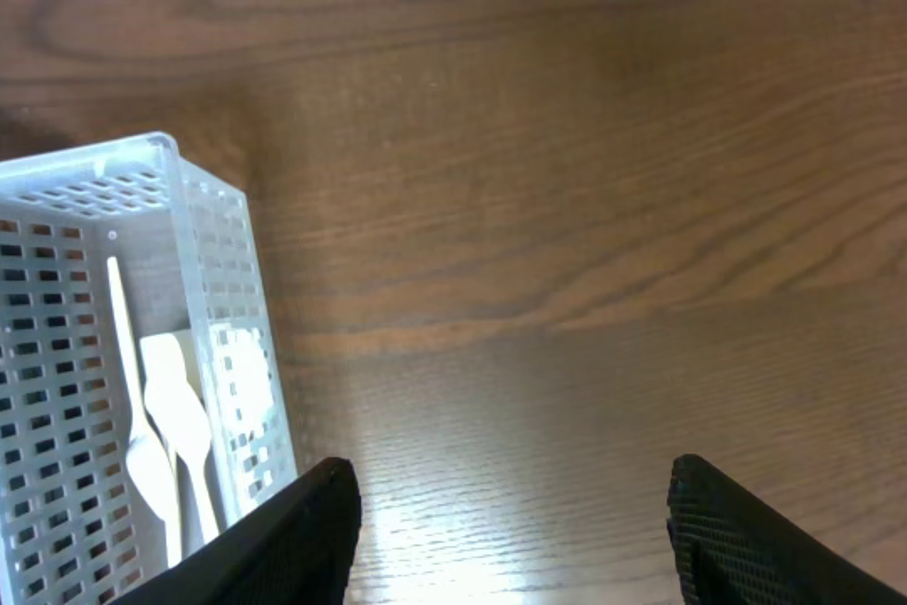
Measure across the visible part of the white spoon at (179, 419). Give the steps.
Actual size ≈ 11.2 cm
Opposite edges: (148, 336), (211, 501)
Size in the image = sqrt((211 - 148)^2 + (501 - 336)^2) = 177 px
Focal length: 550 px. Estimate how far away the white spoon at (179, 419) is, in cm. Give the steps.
Distance from the camera = focal length * actual size / size in the image = 550 * 11.2 / 177 = 34.8 cm
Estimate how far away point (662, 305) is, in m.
0.344
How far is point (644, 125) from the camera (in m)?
0.343
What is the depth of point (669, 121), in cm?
34.3
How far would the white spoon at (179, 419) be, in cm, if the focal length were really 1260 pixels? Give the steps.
Distance from the camera = focal length * actual size / size in the image = 1260 * 11.2 / 177 = 79.7 cm
